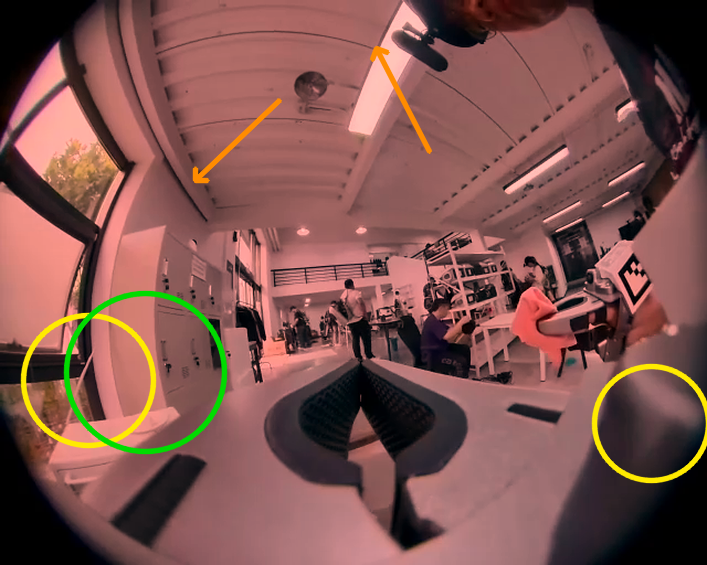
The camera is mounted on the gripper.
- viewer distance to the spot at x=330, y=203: 2.27 m
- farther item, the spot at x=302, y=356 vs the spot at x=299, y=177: The spot at x=302, y=356
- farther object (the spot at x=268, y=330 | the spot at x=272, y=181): The spot at x=268, y=330
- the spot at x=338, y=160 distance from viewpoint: 1.59 m
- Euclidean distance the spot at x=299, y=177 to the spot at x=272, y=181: 0.33 m
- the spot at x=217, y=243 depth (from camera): 2.04 m
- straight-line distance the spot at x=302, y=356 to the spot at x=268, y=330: 1.66 m
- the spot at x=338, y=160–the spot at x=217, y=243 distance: 2.08 m
